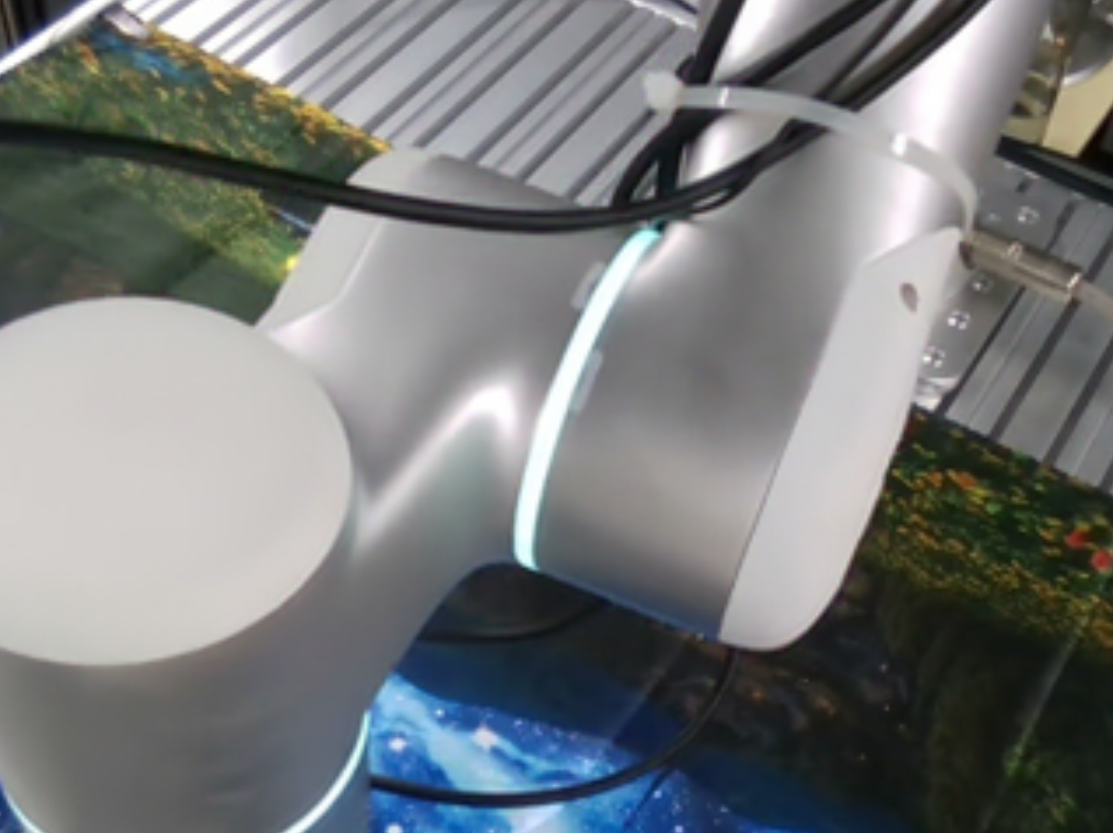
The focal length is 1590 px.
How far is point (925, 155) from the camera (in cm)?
41.5
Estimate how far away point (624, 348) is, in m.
0.401
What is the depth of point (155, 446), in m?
0.298
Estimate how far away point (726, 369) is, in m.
0.399
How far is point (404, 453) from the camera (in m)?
0.358
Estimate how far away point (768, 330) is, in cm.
40.2
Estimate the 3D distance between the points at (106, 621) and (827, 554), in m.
0.178
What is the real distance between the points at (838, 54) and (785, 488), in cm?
11.5
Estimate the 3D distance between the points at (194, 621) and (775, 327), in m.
0.167
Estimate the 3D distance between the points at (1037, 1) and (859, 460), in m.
0.144
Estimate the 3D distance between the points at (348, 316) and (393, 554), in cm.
5.7
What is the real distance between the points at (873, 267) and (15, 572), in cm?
22.4
